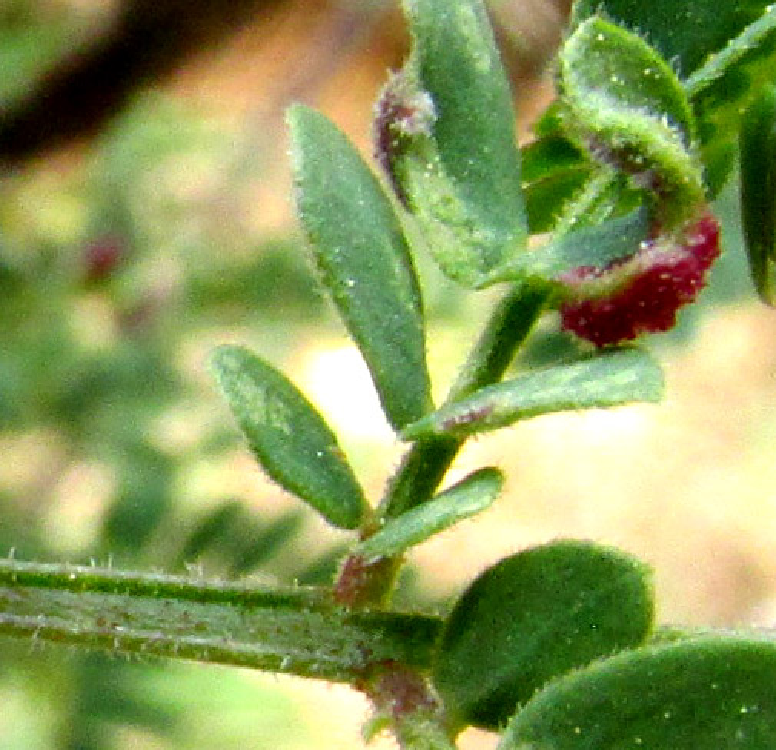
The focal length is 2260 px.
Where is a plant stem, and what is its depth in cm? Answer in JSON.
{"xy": [443, 451], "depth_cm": 6.4}
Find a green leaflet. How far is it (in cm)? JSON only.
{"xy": [363, 260], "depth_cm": 6.4}
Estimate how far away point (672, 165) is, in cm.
5.9
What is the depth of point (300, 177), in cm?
6.3
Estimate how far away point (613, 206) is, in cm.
6.4
